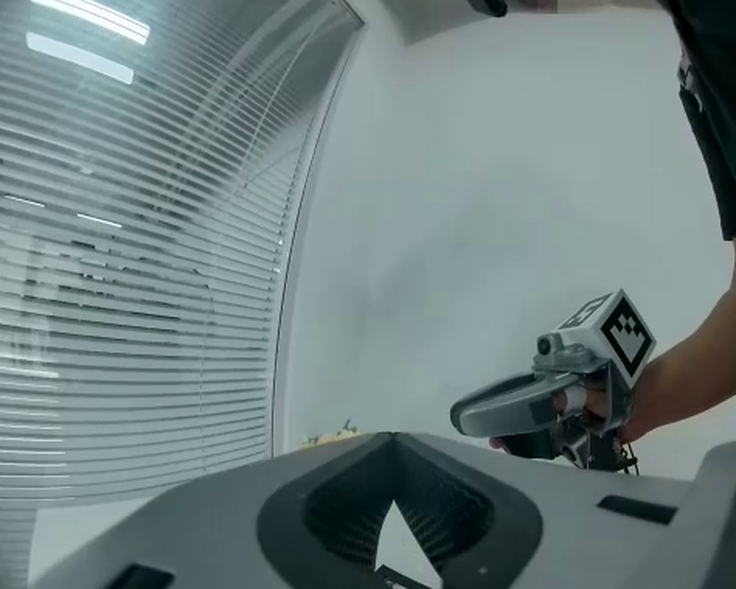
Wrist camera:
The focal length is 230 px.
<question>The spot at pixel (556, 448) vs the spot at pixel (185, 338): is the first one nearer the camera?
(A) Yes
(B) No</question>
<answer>(A) Yes</answer>
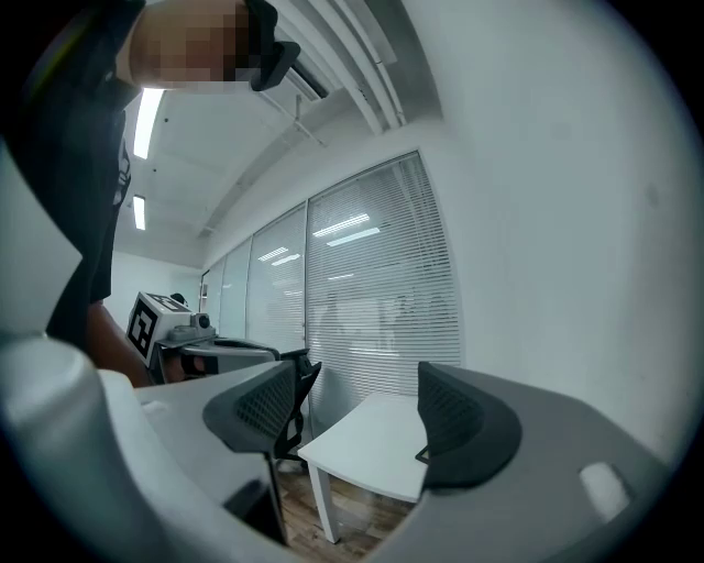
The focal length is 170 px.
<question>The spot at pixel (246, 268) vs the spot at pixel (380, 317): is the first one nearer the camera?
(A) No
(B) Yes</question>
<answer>(A) No</answer>
